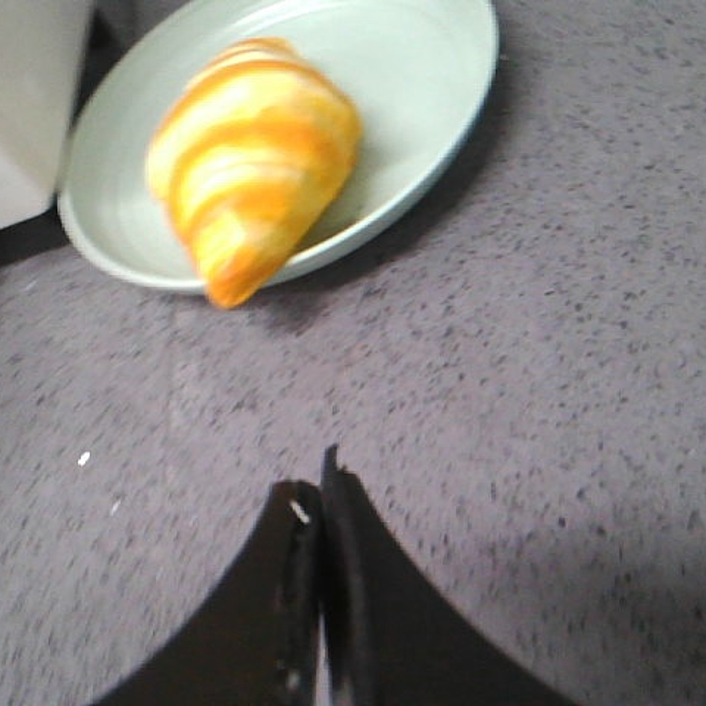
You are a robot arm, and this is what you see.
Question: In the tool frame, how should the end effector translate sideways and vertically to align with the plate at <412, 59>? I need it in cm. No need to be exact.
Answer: 4 right / 7 up

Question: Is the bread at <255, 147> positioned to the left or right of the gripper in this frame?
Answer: left

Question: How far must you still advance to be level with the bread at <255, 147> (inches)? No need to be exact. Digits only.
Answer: 6

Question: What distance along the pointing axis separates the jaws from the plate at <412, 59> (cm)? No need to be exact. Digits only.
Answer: 24

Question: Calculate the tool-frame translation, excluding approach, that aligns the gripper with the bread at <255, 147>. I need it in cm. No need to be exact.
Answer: 2 left / 4 up

